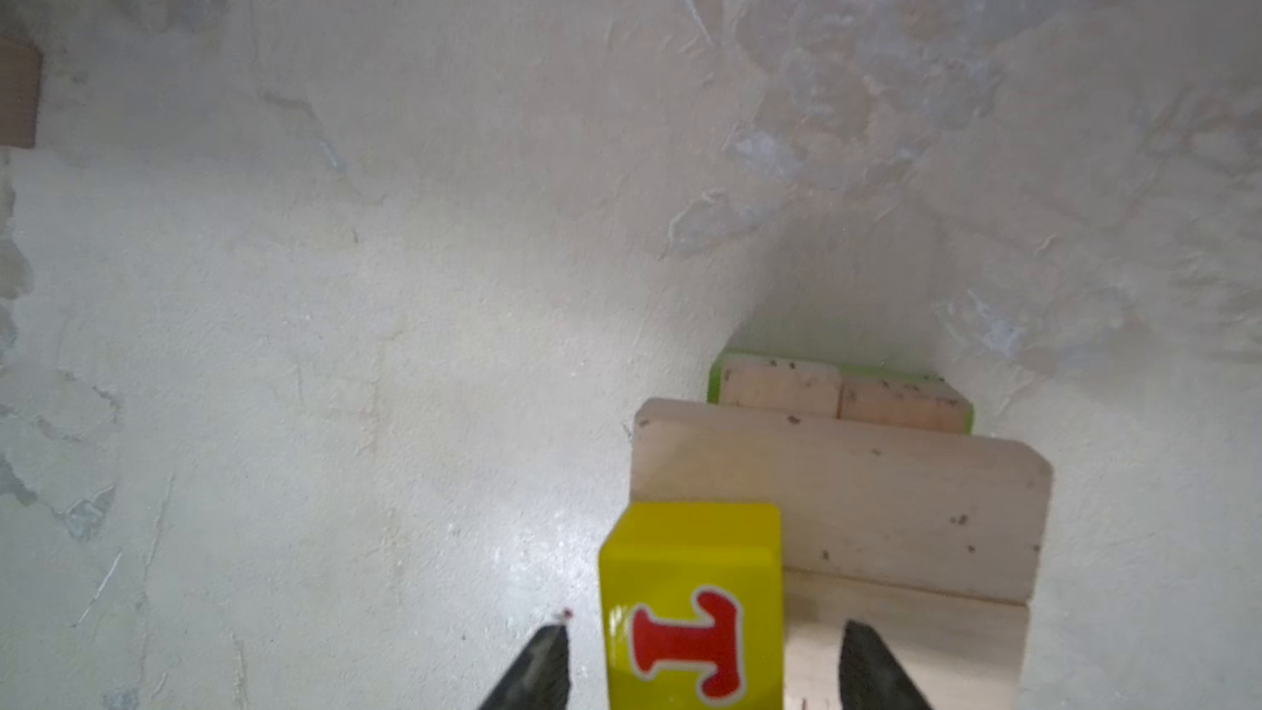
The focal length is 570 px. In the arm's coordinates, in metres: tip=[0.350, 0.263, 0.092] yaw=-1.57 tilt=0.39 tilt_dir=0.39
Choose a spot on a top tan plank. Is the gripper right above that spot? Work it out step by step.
Top tan plank: pixel (908, 507)
Where the gripper would land: (699, 668)
Offset right in the image: about 0.036 m
Offset up in the image: about 0.022 m
Image right, in the arm's axes = (cos(yaw), sin(yaw)) = (cos(-1.57), sin(-1.57)) = (0.001, -1.000)
Image up, in the arm's axes = (-sin(yaw), cos(yaw)) = (1.000, 0.001)
Move = offset right * image right + offset up * image up = 0.036 * (0.001, -1.000) + 0.022 * (1.000, 0.001) = (0.022, -0.036) m
Target = tip + move = (0.350, 0.263) + (0.022, -0.036) = (0.372, 0.227) m
Distance to move = sqrt(0.022^2 + (-0.036)^2) = 0.042 m
Lined up (within 0.02 m)? 0.042 >= 0.02, so no
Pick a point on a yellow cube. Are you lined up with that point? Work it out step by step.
Yellow cube: pixel (690, 559)
Where the gripper would land: (699, 668)
Offset right in the image: about -0.001 m
Offset up in the image: about 0.020 m
Image right, in the arm's axes = (cos(yaw), sin(yaw)) = (cos(-1.57), sin(-1.57)) = (0.001, -1.000)
Image up, in the arm's axes = (-sin(yaw), cos(yaw)) = (1.000, 0.001)
Move = offset right * image right + offset up * image up = -0.001 * (0.001, -1.000) + 0.020 * (1.000, 0.001) = (0.020, 0.001) m
Target = tip + move = (0.350, 0.263) + (0.020, 0.001) = (0.370, 0.264) m
Distance to move = sqrt(0.020^2 + 0.001^2) = 0.02002 m
Lined up (within 0.02 m)? 0.02002 >= 0.02, so no
